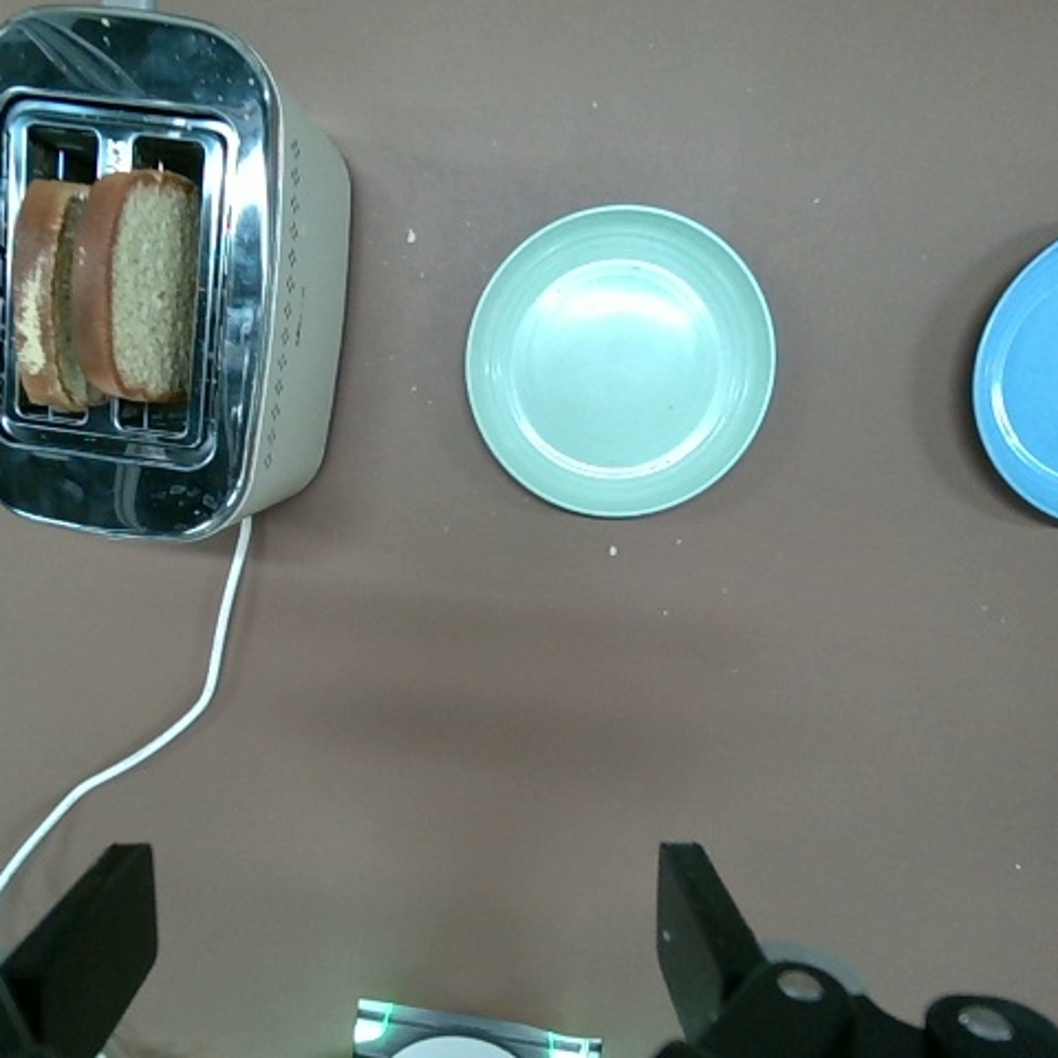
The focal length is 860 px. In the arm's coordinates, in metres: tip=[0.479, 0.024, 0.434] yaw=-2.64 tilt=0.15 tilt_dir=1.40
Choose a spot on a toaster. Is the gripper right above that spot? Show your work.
Toaster: at (87, 93)
Going straight down, the gripper lands at: (508, 497)
Offset right in the picture ~ -0.187 m
Offset up in the picture ~ 0.221 m
Picture right, in the arm's axes = (cos(yaw), sin(yaw)) = (cos(-2.64), sin(-2.64)) = (-0.877, -0.481)
Picture up, in the arm's axes = (-sin(yaw), cos(yaw)) = (0.481, -0.877)
Move = offset right * picture right + offset up * picture up = -0.187 * (-0.877, -0.481) + 0.221 * (0.481, -0.877) = (0.270, -0.104) m
Goal = tip + move = (0.479, 0.024) + (0.270, -0.104) = (0.749, -0.080) m
Distance to move = sqrt(0.270**2 + (-0.104)**2) = 0.289 m
Lined up (within 0.02 m)? 0.289 >= 0.02, so no
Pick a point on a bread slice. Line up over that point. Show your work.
Bread slice: at (135, 247)
Going straight down, the gripper lands at: (508, 497)
Offset right in the picture ~ -0.158 m
Offset up in the picture ~ 0.147 m
Picture right, in the arm's axes = (cos(yaw), sin(yaw)) = (cos(-2.64), sin(-2.64)) = (-0.877, -0.481)
Picture up, in the arm's axes = (-sin(yaw), cos(yaw)) = (0.481, -0.877)
Move = offset right * picture right + offset up * picture up = -0.158 * (-0.877, -0.481) + 0.147 * (0.481, -0.877) = (0.209, -0.053) m
Goal = tip + move = (0.479, 0.024) + (0.209, -0.053) = (0.688, -0.029) m
Distance to move = sqrt(0.209**2 + (-0.053)**2) = 0.216 m
Lined up already (within 0.02 m)? 0.216 >= 0.02, so no
